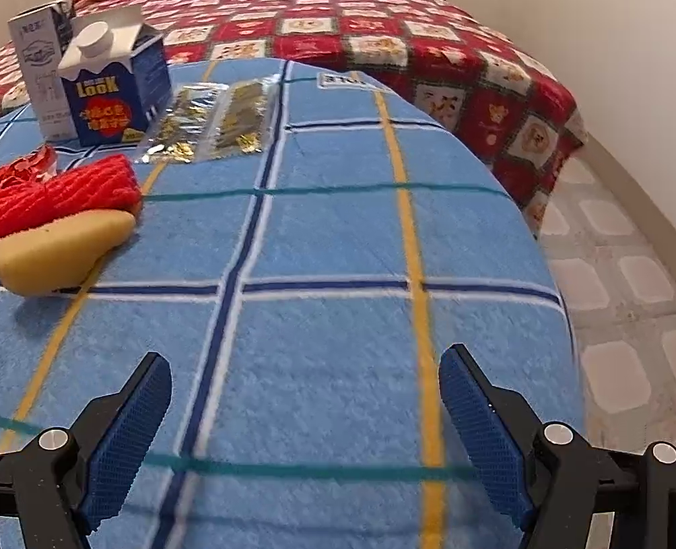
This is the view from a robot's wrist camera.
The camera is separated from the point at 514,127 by 56.0 centimetres.
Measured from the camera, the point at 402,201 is 22.0 centimetres away.
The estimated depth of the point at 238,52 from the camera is 49.7 centimetres.
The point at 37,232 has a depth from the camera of 16.7 centimetres.
